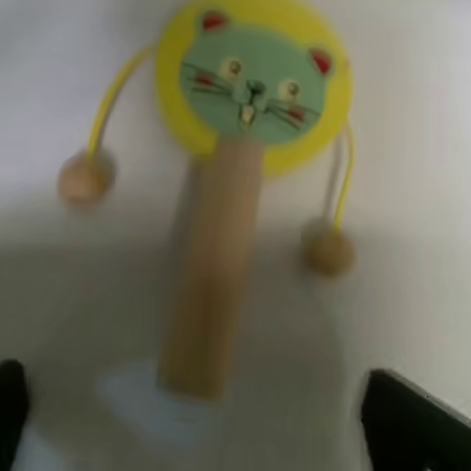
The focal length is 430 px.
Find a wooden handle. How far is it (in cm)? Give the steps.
Position in the image: (194, 364)
Edge pixels: (188, 395), (244, 138)
Apparent size = √((244 - 188)² + (395 - 138)²) = 263 px
True size ≈ 6.1 cm
Distance = focal length × true size / apparent size = 430 × 6.1 / 263 = 10.0 cm
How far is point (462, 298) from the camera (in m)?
0.12
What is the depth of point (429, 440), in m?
0.08
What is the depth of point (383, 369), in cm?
11.2
